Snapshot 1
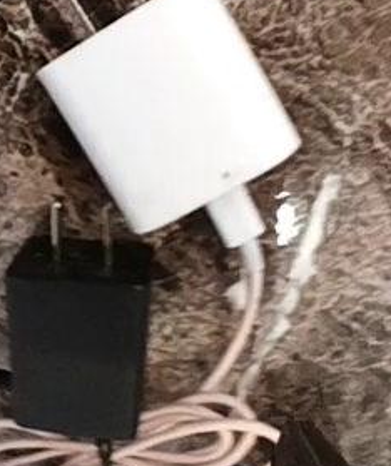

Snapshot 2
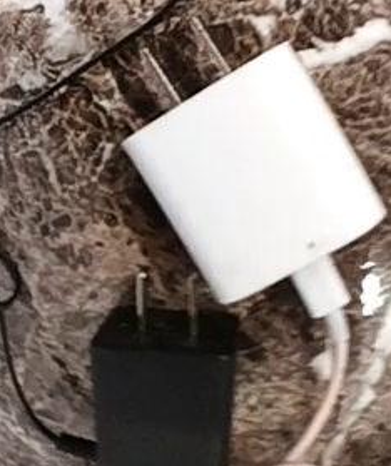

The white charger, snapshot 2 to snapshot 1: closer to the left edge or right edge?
left edge
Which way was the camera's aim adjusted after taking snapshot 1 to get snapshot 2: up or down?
up
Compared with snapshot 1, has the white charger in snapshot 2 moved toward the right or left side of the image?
right
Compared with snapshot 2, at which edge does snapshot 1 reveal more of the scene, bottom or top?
bottom
